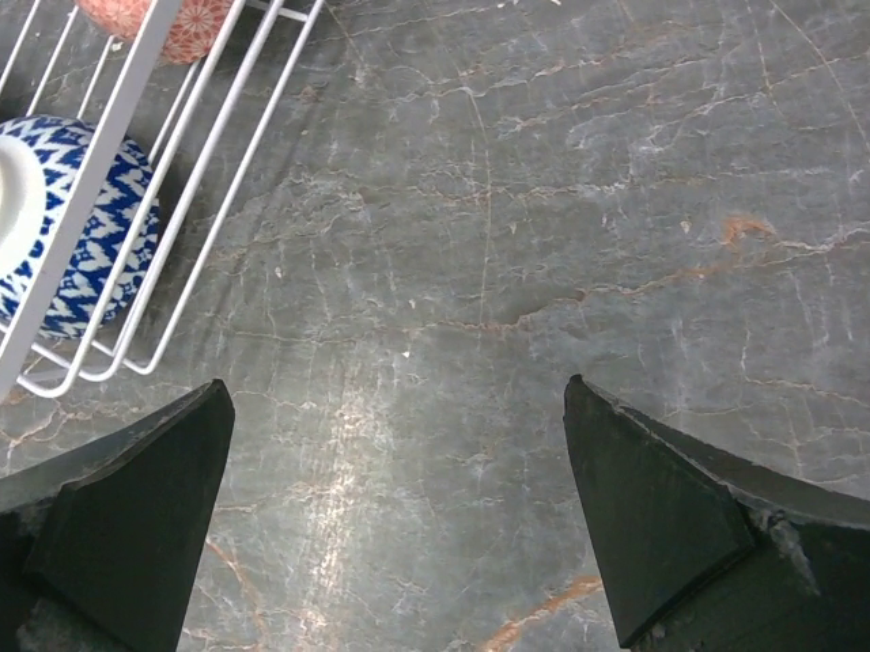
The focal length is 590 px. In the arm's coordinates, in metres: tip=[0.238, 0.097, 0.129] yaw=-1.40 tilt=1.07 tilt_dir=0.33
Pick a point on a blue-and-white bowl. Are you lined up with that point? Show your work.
Blue-and-white bowl: at (33, 223)
Spot straight below the gripper: (474, 405)
Offset right in the picture ≈ -0.181 m
Offset up in the picture ≈ 0.079 m
Picture right, in the arm's axes = (cos(yaw), sin(yaw)) = (cos(-1.40), sin(-1.40)) = (0.170, -0.985)
Picture up, in the arm's axes = (-sin(yaw), cos(yaw)) = (0.985, 0.170)
Move = offset right × picture right + offset up × picture up = -0.181 × (0.170, -0.985) + 0.079 × (0.985, 0.170) = (0.047, 0.192) m
New position = tip + move = (0.238, 0.097) + (0.047, 0.192) = (0.285, 0.289) m
Distance to move = √(0.047² + 0.192²) = 0.198 m
Lined up (within 0.02 m)? 0.198 ≥ 0.02, so no
